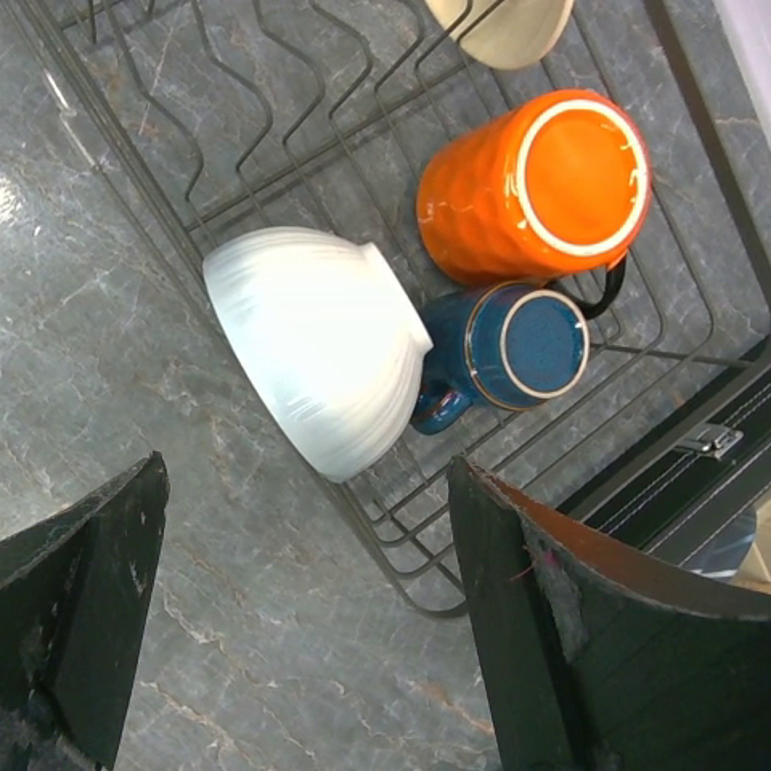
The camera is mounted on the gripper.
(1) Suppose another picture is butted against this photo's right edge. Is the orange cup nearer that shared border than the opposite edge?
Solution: Yes.
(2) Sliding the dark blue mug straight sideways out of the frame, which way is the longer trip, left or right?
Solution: Left.
